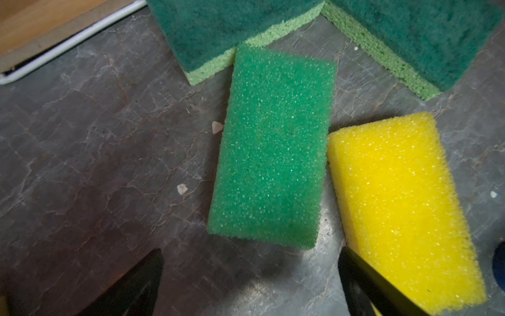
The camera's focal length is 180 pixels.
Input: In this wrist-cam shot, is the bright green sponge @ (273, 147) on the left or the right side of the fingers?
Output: Right.
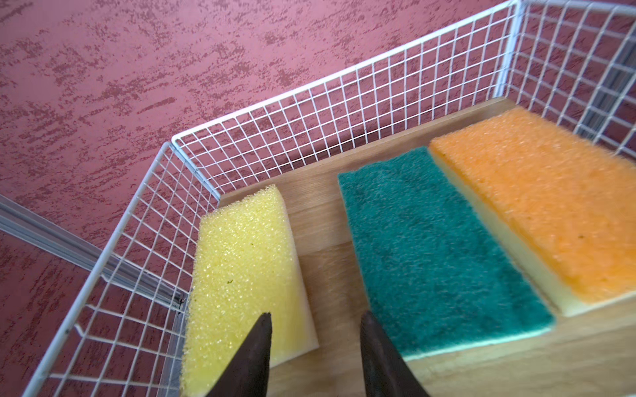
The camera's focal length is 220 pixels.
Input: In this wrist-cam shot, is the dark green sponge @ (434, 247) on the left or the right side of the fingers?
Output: Right.
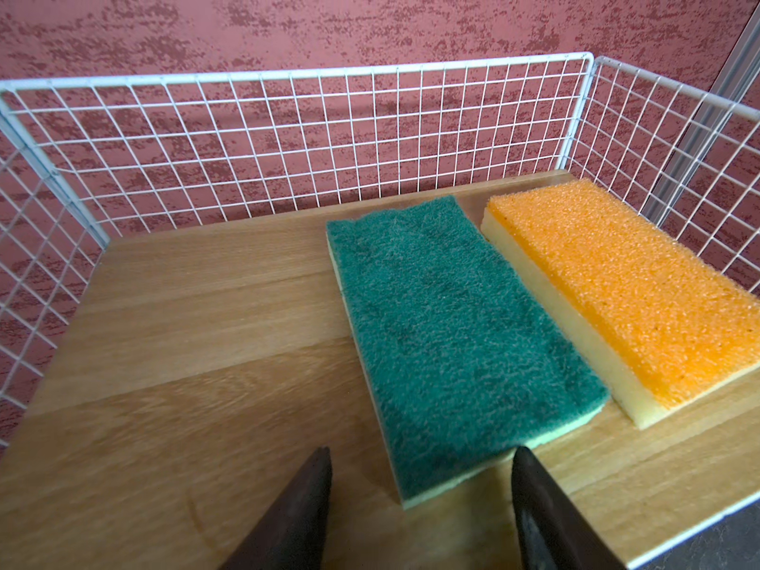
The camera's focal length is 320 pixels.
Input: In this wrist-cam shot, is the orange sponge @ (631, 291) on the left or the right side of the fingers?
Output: Right.
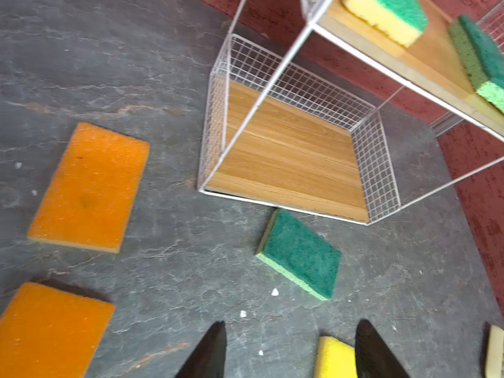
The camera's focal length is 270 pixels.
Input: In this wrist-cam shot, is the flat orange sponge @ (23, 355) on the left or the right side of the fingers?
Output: Left.
